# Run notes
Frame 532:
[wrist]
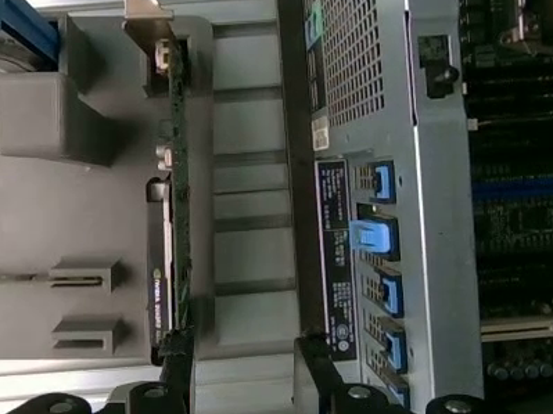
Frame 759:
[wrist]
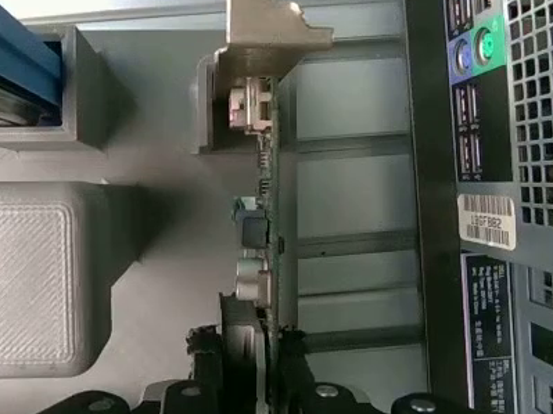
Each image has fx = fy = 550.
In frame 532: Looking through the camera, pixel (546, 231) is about 34 cm away.
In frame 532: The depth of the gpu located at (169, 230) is 25 cm.
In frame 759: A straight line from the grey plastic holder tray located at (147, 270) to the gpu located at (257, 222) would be 8 cm long.
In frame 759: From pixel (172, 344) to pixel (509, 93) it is 15 cm.
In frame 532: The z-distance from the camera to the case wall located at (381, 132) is 20 cm.
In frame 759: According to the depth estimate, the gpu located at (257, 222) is 15 cm from the camera.
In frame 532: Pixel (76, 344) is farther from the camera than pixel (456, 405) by 20 cm.
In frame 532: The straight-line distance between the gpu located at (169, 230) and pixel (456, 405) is 17 cm.
